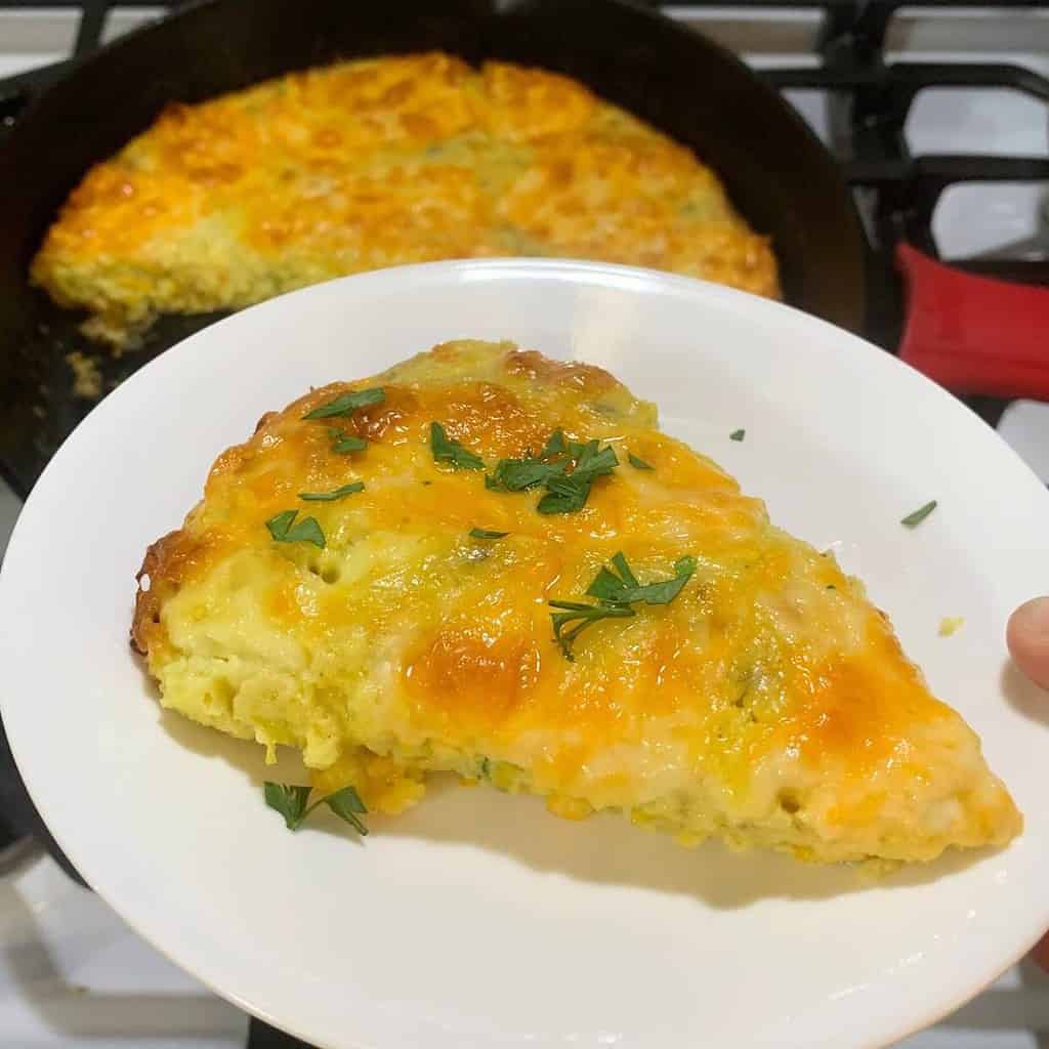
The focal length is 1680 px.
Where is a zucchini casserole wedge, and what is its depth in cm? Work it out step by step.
Position in the image: (548, 618)
Edges: (195, 511), (1007, 794)
Apparent size = sqrt((1007 - 195)^2 + (794 - 511)^2) = 860 px
True size ≈ 12.5 cm
Distance = focal length * true size / apparent size = 1680 * 12.5 / 860 = 24.4 cm
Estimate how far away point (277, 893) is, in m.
0.236
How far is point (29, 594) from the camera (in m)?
0.252
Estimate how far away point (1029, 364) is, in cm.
33.9
